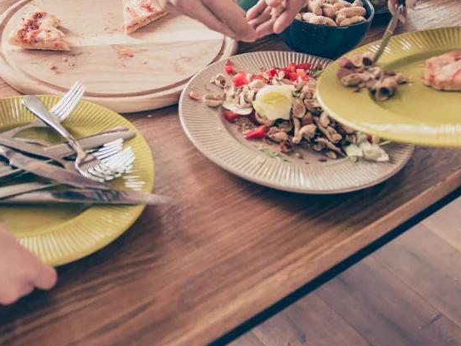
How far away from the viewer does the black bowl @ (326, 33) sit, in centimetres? 99.4
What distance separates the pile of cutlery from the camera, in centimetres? 77.7
